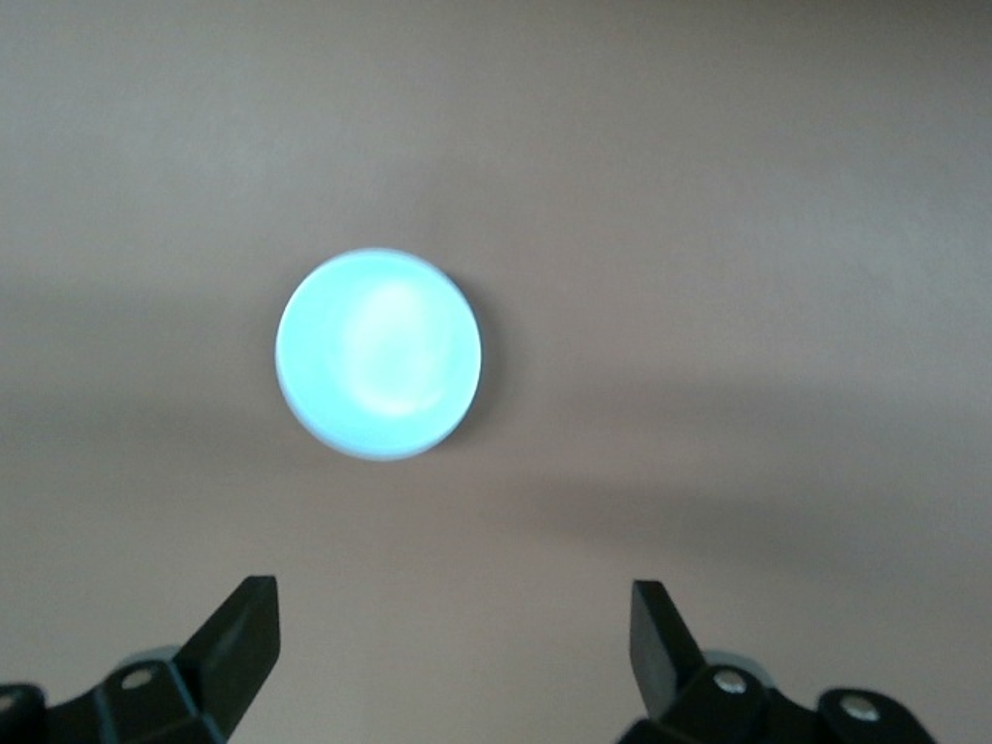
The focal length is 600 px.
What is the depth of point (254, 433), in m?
0.405
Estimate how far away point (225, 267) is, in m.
0.387
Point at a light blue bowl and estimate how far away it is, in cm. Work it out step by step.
Position in the image: (377, 340)
Edges: (378, 248), (378, 459)
Apparent size = 459 - 248 = 211 px
Physical size ≈ 12.7 cm
Depth = focal length · physical size / apparent size = 600 · 12.7 / 211 = 36.1 cm
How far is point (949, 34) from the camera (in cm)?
34.5
